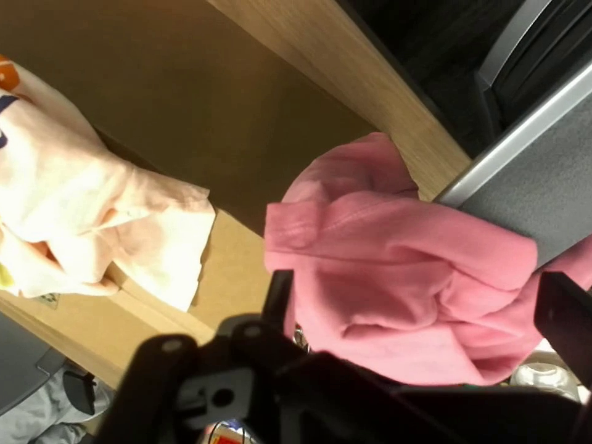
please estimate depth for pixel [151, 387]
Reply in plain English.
The estimated depth of pixel [151, 387] from the camera is 9.5 cm.

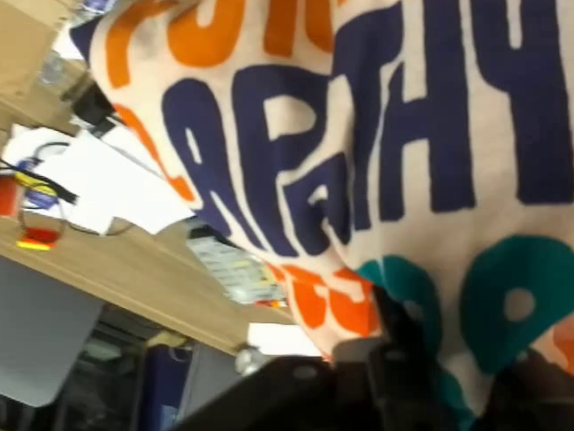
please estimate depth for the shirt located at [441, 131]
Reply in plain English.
The estimated depth of the shirt located at [441, 131] from the camera is 12.8 cm.

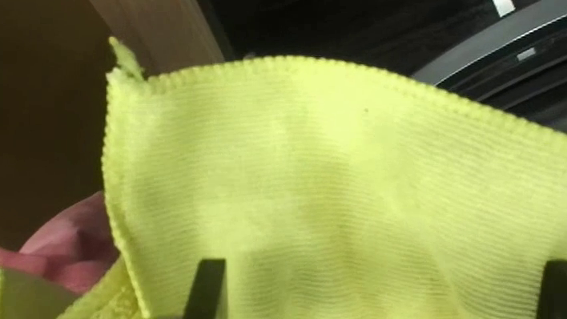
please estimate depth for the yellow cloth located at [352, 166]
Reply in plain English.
The estimated depth of the yellow cloth located at [352, 166] from the camera is 17.1 cm.

